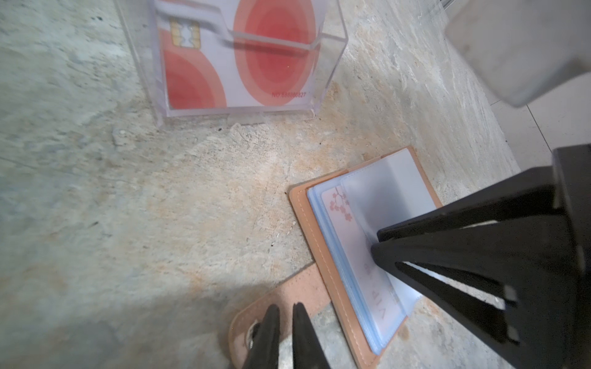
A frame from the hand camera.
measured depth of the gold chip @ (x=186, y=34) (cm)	8.2
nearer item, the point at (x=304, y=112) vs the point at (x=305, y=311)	point at (x=305, y=311)
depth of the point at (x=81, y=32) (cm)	8.8
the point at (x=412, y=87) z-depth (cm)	25.8
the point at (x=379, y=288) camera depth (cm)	12.7
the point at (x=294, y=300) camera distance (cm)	10.0
